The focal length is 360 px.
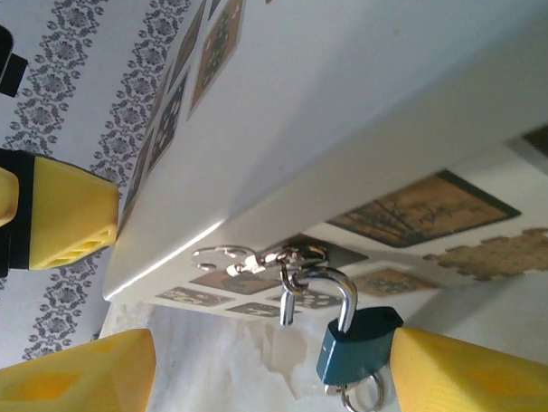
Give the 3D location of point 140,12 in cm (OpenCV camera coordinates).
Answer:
(-24.5, -35.6, 65.2)

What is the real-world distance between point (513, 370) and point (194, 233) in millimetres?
75

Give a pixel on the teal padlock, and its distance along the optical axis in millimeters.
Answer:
[357,342], 106 millimeters

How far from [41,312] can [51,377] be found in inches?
27.85

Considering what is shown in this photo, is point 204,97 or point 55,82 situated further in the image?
point 55,82

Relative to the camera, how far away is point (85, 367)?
0.07m

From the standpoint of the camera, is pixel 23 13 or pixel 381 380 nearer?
pixel 381 380

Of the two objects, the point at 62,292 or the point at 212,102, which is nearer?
the point at 212,102

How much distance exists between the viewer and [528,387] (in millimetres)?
64

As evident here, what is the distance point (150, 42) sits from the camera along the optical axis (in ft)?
2.19

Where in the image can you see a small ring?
(362,400)

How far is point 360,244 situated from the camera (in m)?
0.09

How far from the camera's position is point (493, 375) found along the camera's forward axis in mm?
69

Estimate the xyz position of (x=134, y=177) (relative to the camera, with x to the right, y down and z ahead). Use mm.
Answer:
(-73, -15, 185)

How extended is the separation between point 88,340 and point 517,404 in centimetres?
77.8

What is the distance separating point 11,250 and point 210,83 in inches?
5.75

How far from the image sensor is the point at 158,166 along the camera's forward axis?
143mm

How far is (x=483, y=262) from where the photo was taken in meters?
0.09

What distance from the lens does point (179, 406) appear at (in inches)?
10.06
